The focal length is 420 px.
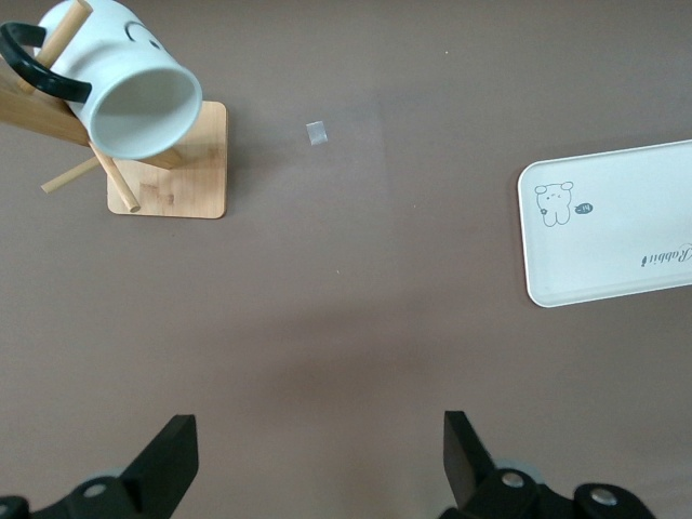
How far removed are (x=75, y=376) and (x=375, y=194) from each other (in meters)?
0.518

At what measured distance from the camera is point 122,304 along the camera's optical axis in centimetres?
60.6

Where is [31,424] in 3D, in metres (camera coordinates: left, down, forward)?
(0.472, 0.238, 0.618)

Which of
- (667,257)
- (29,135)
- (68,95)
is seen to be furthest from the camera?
(667,257)

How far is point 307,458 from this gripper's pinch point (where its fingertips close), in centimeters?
54.4

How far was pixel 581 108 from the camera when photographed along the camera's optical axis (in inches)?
24.00

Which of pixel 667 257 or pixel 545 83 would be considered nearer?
pixel 545 83

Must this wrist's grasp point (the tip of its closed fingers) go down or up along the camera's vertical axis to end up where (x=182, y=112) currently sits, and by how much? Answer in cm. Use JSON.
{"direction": "up", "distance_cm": 17.5}

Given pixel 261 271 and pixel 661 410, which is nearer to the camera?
pixel 261 271

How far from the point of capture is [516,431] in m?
0.663

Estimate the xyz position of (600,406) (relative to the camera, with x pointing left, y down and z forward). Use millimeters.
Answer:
(-403, 228, 666)

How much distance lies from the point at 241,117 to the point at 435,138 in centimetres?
27.6

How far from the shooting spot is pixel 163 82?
29.1 centimetres

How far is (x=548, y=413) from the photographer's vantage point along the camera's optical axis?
0.662 metres

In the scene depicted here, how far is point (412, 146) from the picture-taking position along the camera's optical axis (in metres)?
0.603

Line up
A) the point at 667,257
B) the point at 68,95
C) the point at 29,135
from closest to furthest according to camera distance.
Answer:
the point at 68,95 → the point at 29,135 → the point at 667,257

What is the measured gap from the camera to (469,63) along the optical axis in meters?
0.594

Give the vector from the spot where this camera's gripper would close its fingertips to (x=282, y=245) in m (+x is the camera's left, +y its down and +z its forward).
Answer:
(0.086, -0.088, 0.445)

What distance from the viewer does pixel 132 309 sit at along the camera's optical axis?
60.7cm

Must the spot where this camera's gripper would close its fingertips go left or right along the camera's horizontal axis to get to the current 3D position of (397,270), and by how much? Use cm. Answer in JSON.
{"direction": "right", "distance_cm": 8.1}

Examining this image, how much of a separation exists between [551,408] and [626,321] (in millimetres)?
179

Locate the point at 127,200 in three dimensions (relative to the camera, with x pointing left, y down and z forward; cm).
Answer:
(18.8, -5.4, 35.1)

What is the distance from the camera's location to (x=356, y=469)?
65.6 cm

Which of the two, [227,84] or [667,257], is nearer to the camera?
[227,84]

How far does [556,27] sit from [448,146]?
0.228 m

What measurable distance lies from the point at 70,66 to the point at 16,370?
0.529 meters

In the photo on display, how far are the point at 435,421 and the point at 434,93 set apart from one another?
1.617 feet
